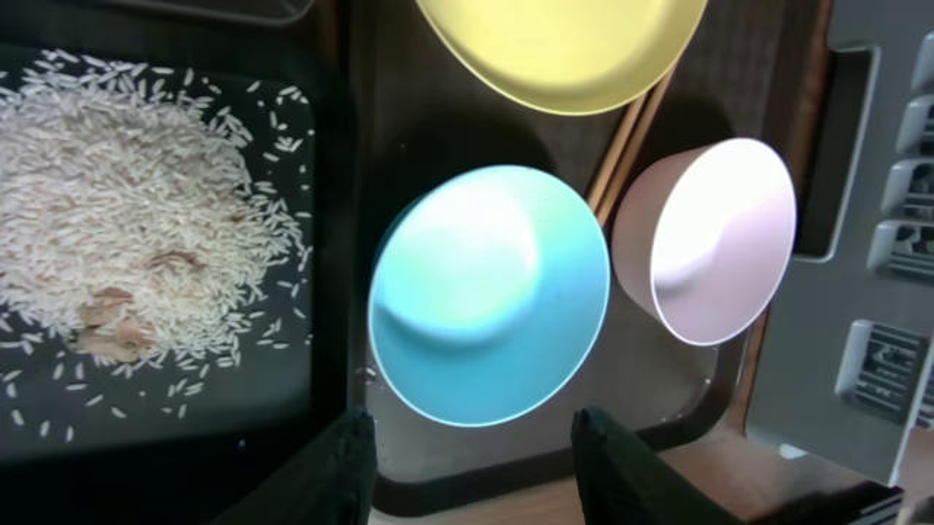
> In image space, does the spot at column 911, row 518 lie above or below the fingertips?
Below.
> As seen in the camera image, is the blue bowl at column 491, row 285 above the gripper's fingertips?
Yes.
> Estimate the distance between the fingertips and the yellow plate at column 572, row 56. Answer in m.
Approx. 0.216 m.
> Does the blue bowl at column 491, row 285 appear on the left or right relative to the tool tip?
Right.
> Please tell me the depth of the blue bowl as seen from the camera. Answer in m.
Approx. 0.256 m.
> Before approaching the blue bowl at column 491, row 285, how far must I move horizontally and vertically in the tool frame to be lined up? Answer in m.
0.011 m right and 0.051 m down.
